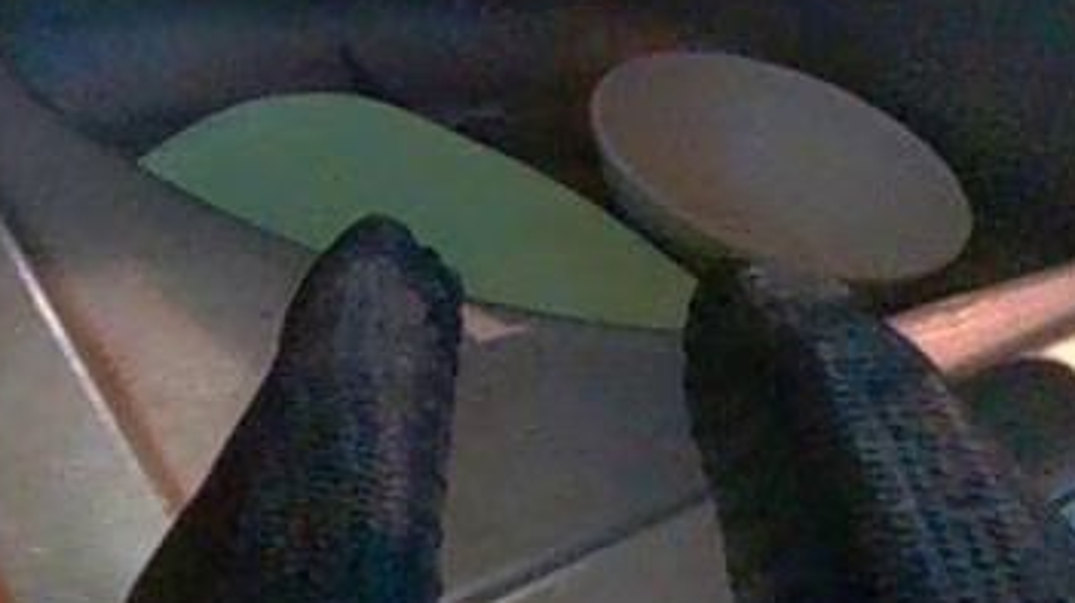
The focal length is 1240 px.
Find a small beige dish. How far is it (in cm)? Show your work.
Pixel: (739, 157)
Endpoints: (595, 137), (962, 194)
Size in pixels = sqrt((962 - 595)^2 + (194 - 137)^2) = 371 px
True size: about 16.3 cm
Depth = focal length * true size / size in pixels = 1240 * 16.3 / 371 = 54.5 cm
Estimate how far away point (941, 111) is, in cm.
56.4
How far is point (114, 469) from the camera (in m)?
0.13
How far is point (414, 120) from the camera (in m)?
0.51
